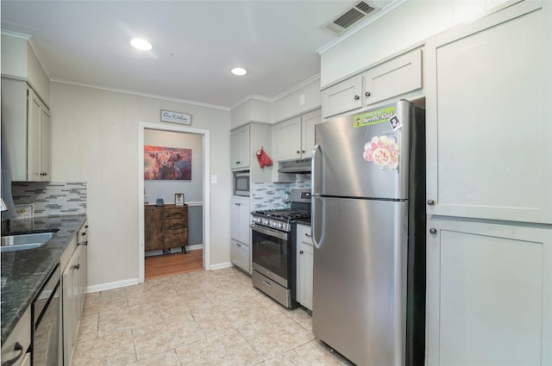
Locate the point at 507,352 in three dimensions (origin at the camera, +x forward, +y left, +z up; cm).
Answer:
(119, -105, -77)

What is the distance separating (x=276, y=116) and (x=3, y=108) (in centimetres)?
265

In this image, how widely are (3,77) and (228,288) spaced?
9.41 ft

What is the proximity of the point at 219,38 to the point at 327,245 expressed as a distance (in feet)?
6.12

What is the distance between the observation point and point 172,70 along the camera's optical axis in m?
2.74

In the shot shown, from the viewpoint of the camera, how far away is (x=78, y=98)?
10.2 ft

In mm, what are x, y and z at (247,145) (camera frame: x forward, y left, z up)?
(3641, 388, 525)

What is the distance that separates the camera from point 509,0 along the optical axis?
120 centimetres

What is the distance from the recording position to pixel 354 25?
1969mm

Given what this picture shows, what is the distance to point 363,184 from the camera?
65.7 inches

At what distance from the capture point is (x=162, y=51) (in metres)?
2.35

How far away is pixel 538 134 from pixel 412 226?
27.6 inches

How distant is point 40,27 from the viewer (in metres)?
2.01

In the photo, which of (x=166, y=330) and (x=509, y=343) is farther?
(x=166, y=330)

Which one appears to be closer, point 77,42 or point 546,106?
point 546,106

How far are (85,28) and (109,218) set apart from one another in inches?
84.3

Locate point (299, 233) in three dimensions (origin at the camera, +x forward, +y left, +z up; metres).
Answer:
(2.64, -0.24, -0.51)

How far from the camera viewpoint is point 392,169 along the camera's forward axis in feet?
4.96

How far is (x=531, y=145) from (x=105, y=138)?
152 inches

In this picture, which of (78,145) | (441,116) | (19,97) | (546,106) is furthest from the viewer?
(78,145)

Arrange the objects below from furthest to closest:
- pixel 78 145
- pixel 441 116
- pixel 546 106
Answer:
pixel 78 145 → pixel 441 116 → pixel 546 106

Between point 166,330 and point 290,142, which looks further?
point 290,142

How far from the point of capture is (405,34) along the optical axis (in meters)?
1.68
